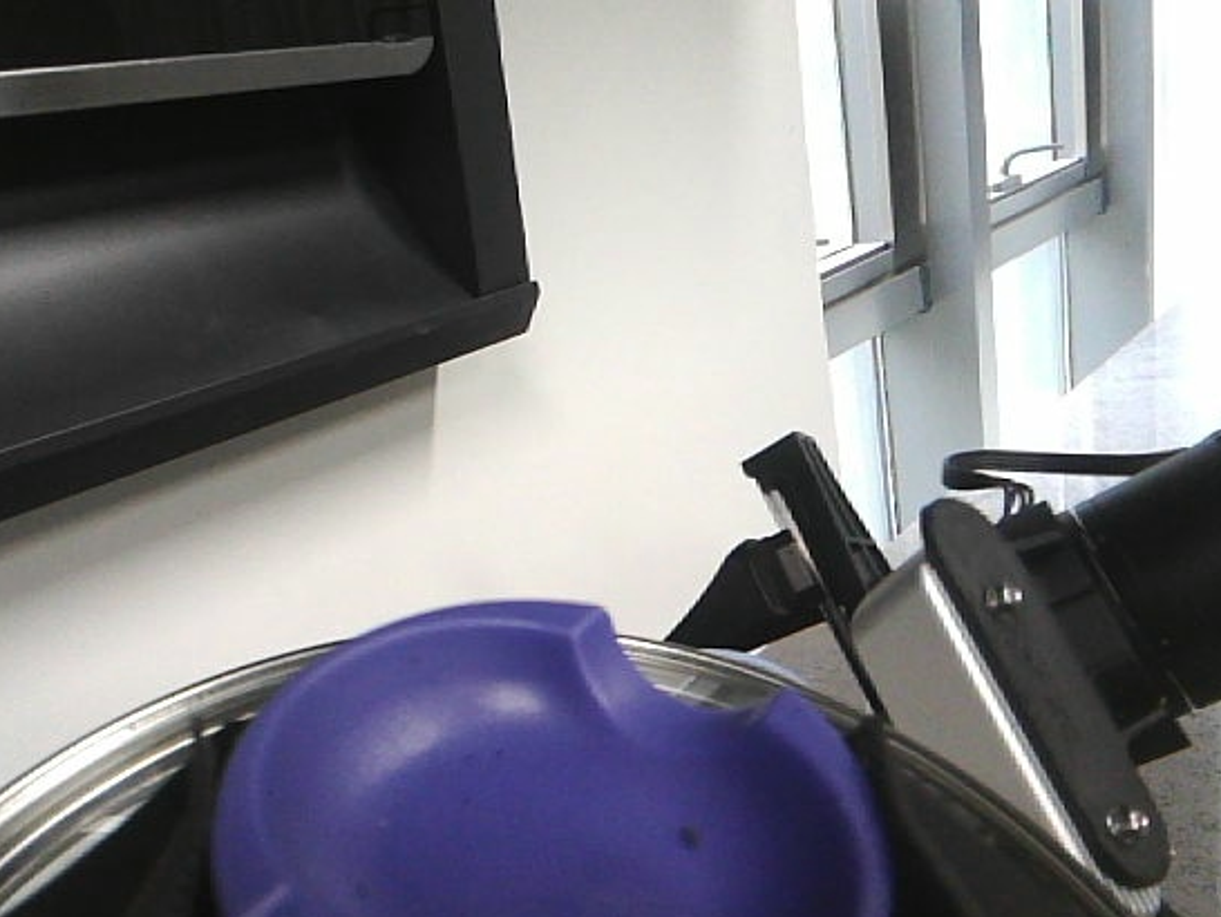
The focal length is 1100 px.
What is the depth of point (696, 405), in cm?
72.2
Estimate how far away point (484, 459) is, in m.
0.587
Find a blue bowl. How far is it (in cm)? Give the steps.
Pixel: (502, 859)
Endpoints: (215, 837), (882, 837)
Span in pixels = 882 - 215 = 667 px
Real span ~ 5.1 cm
Depth = focal length * real span / span in pixels = 1100 * 5.1 / 667 = 8.4 cm
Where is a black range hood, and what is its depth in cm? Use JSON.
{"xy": [139, 233], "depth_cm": 40.9}
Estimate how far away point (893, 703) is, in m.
0.222
